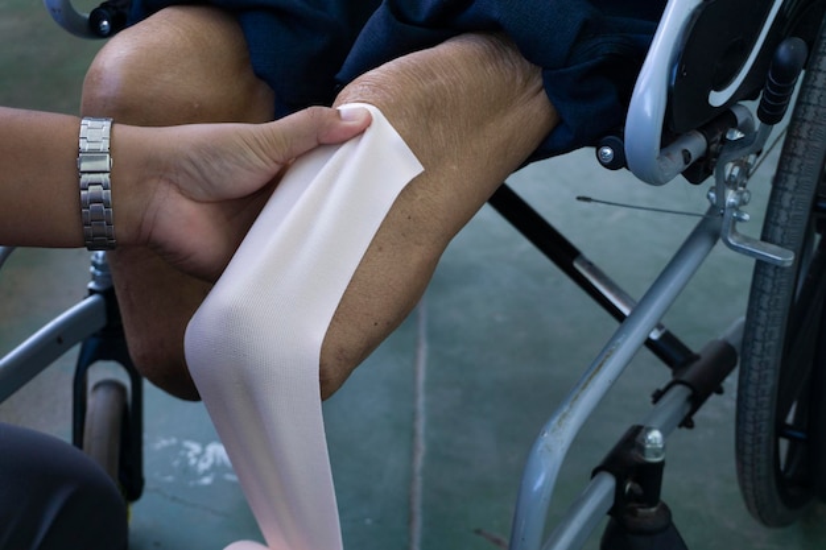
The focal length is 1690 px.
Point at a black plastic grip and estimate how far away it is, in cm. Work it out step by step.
Location: (781, 79)
Edges: (765, 123), (797, 38)
Span in pixels = √((797 - 765)² + (123 - 38)²) = 91 px
Real span ≈ 7.3 cm
Distance from the camera = focal length × real span / span in pixels = 1690 × 7.3 / 91 = 135.6 cm
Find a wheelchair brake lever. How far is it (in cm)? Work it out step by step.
Location: (754, 145)
Edges: (735, 251), (785, 40)
Span in pixels = √((785 - 735)² + (251 - 40)²) = 217 px
Real span ≈ 18.6 cm
Distance from the camera = focal length × real span / span in pixels = 1690 × 18.6 / 217 = 144.9 cm
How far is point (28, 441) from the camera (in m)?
1.441
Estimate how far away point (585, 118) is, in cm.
135.7
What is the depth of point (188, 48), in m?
1.481
